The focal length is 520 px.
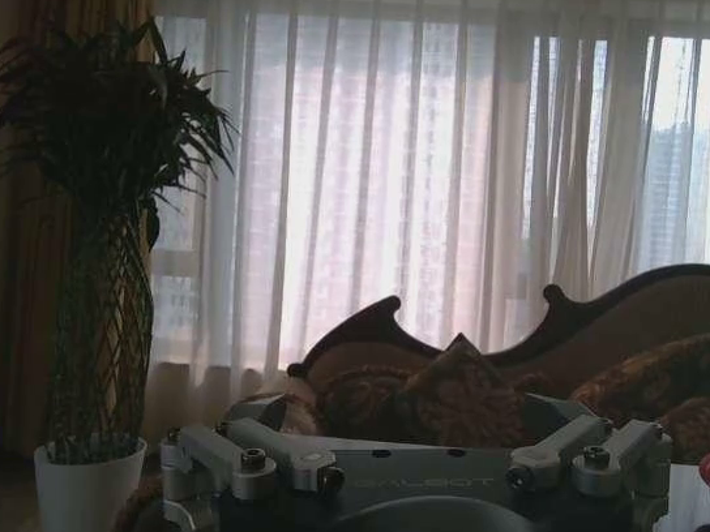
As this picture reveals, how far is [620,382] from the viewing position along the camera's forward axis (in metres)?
1.453

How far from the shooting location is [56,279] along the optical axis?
2.231 meters

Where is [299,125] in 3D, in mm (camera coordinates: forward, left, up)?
(2376, 249, 635)

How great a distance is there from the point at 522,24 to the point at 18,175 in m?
2.282

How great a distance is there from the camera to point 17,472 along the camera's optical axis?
7.313 ft

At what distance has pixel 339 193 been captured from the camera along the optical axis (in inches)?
92.97

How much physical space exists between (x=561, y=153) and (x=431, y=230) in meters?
0.680

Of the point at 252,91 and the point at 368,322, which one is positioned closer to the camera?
the point at 368,322

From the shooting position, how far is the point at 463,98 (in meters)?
2.330

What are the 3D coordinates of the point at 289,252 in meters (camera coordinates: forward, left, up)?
(2.373, 0.298, 0.061)

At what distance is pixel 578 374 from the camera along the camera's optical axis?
5.342ft

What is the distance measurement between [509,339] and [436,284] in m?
0.412

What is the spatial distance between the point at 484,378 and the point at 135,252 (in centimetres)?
117.6

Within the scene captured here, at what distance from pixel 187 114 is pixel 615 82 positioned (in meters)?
1.857

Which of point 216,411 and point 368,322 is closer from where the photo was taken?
point 368,322

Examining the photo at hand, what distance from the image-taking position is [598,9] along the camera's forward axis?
7.599ft

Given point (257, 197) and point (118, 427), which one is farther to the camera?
point (257, 197)

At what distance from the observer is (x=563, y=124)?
228.5 centimetres

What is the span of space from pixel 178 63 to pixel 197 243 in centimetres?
93.8

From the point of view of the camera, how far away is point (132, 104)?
155.3 cm

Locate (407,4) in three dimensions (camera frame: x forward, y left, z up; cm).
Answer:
(234.5, -24.0, 117.7)
